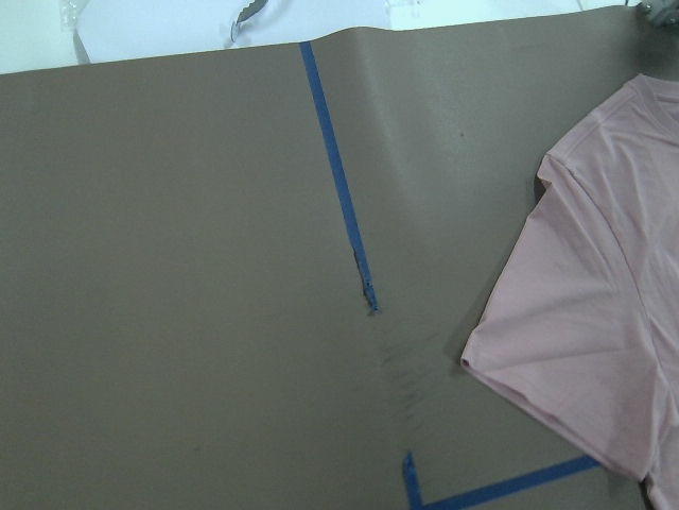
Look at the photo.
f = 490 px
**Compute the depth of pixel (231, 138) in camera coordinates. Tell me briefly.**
Its depth is about 0.413 m.

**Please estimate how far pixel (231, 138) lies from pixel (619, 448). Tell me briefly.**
It's about 0.400 m.

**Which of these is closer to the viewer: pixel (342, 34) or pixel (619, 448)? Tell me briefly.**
Should be pixel (619, 448).

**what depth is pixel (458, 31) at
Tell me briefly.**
Looks like 0.481 m.

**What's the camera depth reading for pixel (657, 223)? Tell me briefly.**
I'd estimate 0.453 m.

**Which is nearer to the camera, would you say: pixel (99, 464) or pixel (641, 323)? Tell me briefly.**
Pixel (99, 464) is closer.

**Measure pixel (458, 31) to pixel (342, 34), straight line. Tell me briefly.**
Somewhere around 0.117 m.

